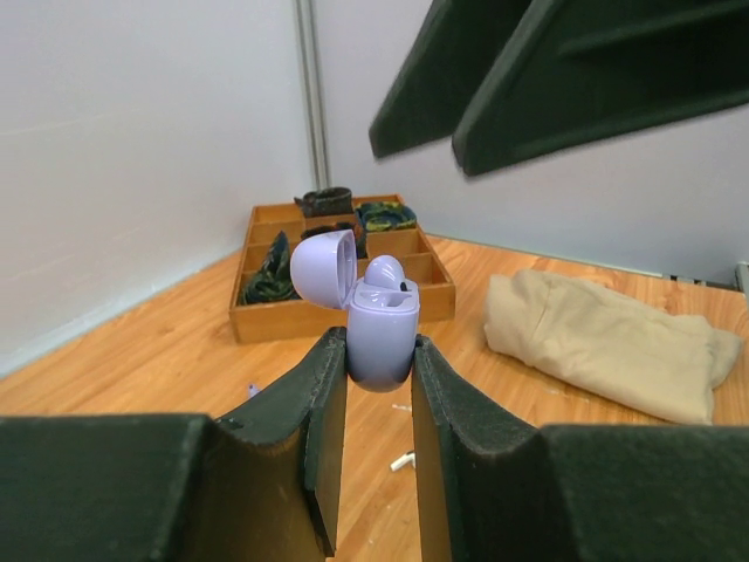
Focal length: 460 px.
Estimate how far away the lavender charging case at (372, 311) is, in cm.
13.5
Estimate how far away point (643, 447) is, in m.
0.033
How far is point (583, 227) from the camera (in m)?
0.739
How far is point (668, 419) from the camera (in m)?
0.395
